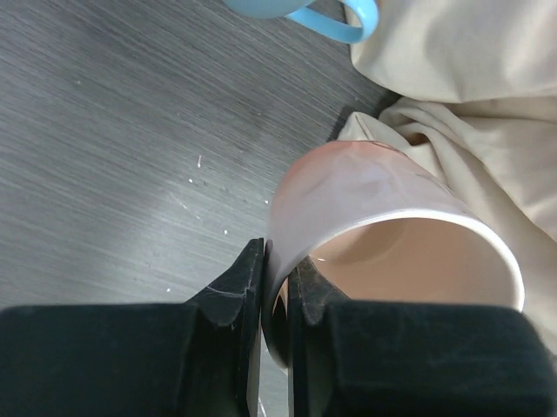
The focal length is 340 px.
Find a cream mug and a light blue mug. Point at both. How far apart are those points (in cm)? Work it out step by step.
Cream mug: at (384, 230), depth ≈ 18.8 cm
Light blue mug: at (294, 15), depth ≈ 23.8 cm
Gap in the image plane ≈ 15.6 cm
Depth gap = 23.8 − 18.8 = 5.0 cm
Total distance = √(gap in the image plane² + depth gap²) = √(15.6² + 5.0²) = 16.4 cm
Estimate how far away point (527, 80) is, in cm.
19.6
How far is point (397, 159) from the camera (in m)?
0.13
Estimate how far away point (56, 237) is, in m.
0.26
